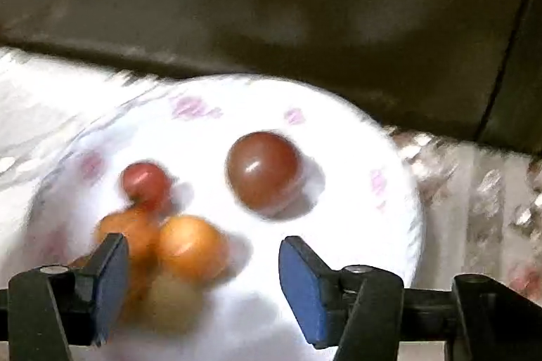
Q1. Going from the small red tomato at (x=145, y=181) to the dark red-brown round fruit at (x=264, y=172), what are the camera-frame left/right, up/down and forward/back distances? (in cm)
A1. Right 5.5 cm, up 0.6 cm and back 1.6 cm.

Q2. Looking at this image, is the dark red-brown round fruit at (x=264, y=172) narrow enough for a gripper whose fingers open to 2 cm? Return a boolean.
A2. False

